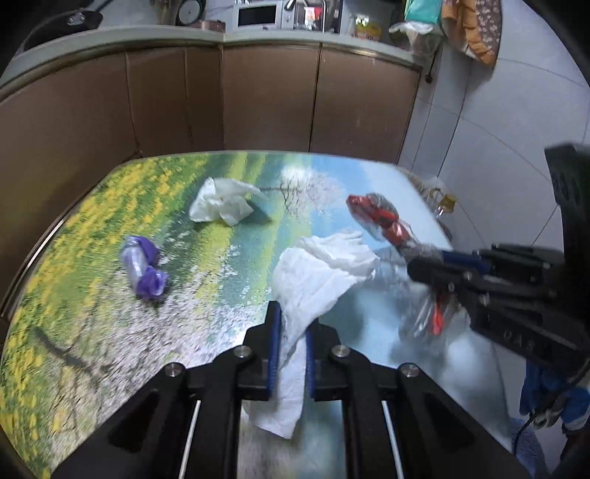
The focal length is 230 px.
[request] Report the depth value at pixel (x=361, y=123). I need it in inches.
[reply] 35.5 inches
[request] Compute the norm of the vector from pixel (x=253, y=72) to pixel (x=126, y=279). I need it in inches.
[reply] 40.3 inches
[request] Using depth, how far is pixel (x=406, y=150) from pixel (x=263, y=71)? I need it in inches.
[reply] 29.7 inches
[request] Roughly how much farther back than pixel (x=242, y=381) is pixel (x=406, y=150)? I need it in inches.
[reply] 33.0 inches
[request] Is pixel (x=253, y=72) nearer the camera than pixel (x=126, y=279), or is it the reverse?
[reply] pixel (x=126, y=279)
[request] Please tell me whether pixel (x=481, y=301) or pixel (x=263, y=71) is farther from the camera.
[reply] pixel (x=263, y=71)
